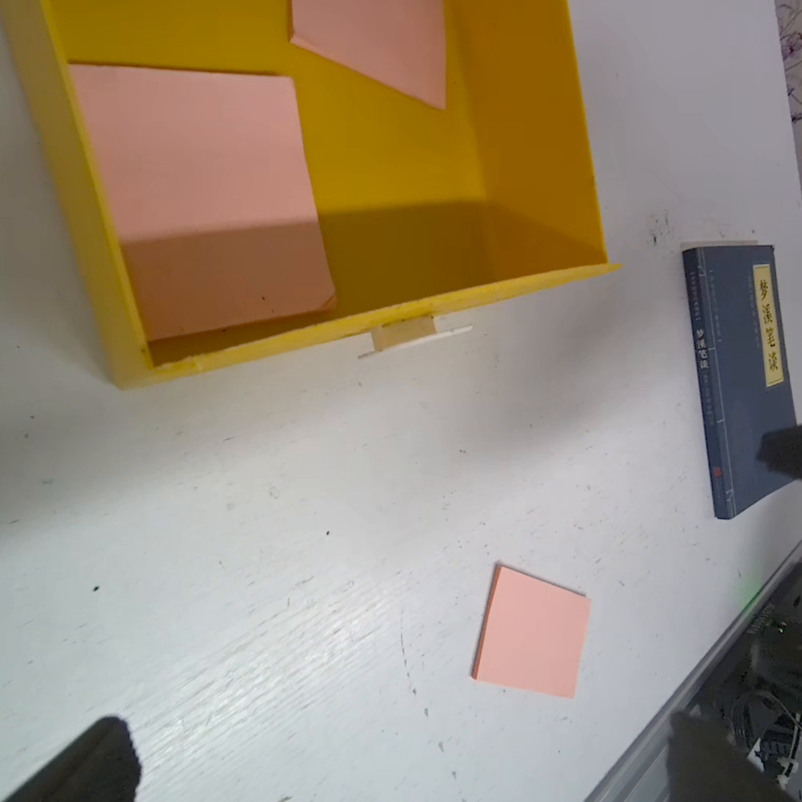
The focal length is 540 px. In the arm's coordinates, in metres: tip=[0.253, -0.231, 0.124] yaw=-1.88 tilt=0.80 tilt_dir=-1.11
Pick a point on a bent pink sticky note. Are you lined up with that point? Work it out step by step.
Bent pink sticky note: at (196, 146)
Where the gripper would land, going straight down: (219, 611)
Offset right in the picture ≈ -0.012 m
Offset up in the picture ≈ 0.150 m
Picture right, in the arm's axes = (cos(yaw), sin(yaw)) = (cos(-1.88), sin(-1.88)) = (-0.304, -0.953)
Picture up, in the arm's axes = (-sin(yaw), cos(yaw)) = (0.953, -0.304)
Move = offset right × picture right + offset up × picture up = -0.012 × (-0.304, -0.953) + 0.150 × (0.953, -0.304) = (0.147, -0.034) m
New position = tip + move = (0.253, -0.231) + (0.147, -0.034) = (0.400, -0.265) m
Length of the move = √(0.147² + (-0.034)²) = 0.151 m
Lined up (within 0.02 m)? 0.151 ≥ 0.02, so no
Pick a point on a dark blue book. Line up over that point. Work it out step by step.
Dark blue book: at (733, 276)
Where the gripper would land, going straight down: (219, 611)
Offset right in the picture ≈ 0.376 m
Offset up in the picture ≈ 0.183 m
Picture right, in the arm's axes = (cos(yaw), sin(yaw)) = (cos(-1.88), sin(-1.88)) = (-0.304, -0.953)
Picture up, in the arm's axes = (-sin(yaw), cos(yaw)) = (0.953, -0.304)
Move = offset right × picture right + offset up × picture up = 0.376 × (-0.304, -0.953) + 0.183 × (0.953, -0.304) = (0.060, -0.414) m
New position = tip + move = (0.253, -0.231) + (0.060, -0.414) = (0.313, -0.645) m
Length of the move = √(0.060² + (-0.414)²) = 0.418 m
Already lined up (within 0.02 m)? 0.418 ≥ 0.02, so no
